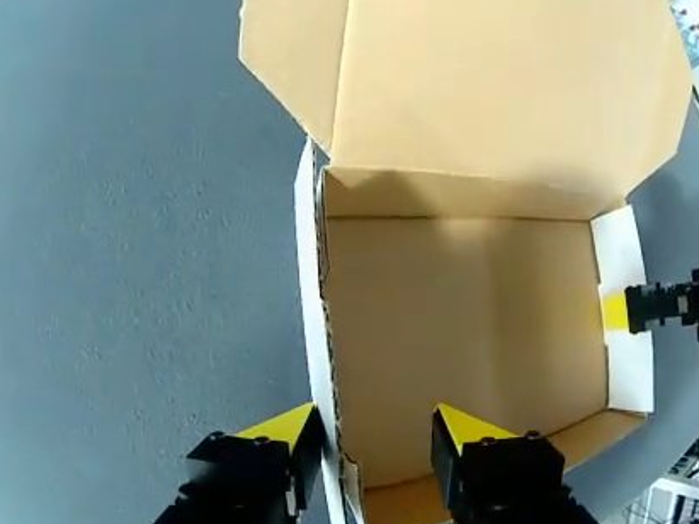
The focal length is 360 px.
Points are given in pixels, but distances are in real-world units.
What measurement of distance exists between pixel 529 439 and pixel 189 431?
0.466ft

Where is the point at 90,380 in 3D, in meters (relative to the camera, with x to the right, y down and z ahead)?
(-0.128, 0.055, 0.135)

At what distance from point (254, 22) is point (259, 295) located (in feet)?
0.376

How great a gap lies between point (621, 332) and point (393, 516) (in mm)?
177

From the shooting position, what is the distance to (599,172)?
0.511 feet

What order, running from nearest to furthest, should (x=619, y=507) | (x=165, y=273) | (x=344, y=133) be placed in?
(x=344, y=133) → (x=165, y=273) → (x=619, y=507)

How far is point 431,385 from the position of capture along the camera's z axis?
16.6 cm

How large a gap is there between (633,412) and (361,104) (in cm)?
24.0

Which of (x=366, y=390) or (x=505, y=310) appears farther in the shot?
(x=505, y=310)

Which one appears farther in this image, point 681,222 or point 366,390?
point 681,222

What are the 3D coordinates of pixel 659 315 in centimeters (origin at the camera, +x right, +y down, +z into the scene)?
(17.0, 2.8, 14.2)

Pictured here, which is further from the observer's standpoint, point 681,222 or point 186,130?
point 681,222

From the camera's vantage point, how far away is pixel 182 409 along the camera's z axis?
0.144 meters

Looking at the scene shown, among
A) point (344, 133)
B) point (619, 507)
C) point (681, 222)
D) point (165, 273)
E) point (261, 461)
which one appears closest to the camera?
point (261, 461)

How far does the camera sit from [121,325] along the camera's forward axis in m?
0.144

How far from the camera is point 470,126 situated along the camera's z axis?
13.1 centimetres

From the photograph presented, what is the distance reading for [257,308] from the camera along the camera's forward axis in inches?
6.29

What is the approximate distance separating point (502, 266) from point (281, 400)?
5.33 inches

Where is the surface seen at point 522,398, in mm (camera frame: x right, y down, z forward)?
(97, 77, 174)

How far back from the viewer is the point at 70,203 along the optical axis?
0.148 metres

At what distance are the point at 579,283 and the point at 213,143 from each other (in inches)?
9.10

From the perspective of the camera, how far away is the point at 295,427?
9.2 cm

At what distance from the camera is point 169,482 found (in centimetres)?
13.4
